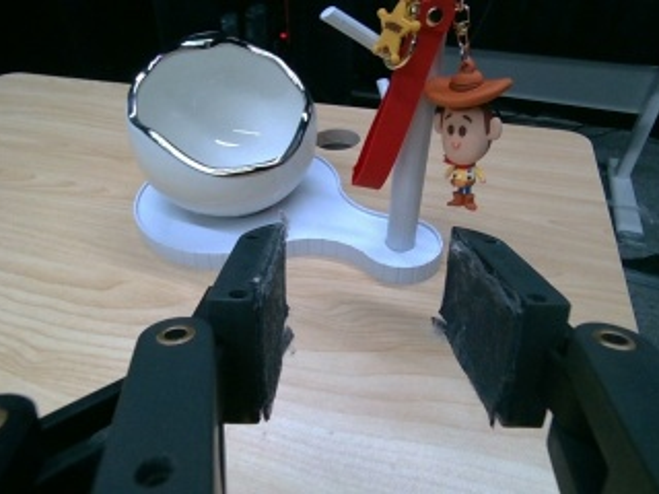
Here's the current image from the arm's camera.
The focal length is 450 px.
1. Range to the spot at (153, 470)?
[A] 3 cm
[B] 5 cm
B
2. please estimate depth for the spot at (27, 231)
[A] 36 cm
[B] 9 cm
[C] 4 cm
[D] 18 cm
A
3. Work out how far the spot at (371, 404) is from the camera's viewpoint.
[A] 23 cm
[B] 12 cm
A
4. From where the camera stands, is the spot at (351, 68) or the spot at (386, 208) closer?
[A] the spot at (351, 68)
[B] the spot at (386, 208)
B
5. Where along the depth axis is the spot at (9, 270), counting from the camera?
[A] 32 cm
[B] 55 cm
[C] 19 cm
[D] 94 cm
A
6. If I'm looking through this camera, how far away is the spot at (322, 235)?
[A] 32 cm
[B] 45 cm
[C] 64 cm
A
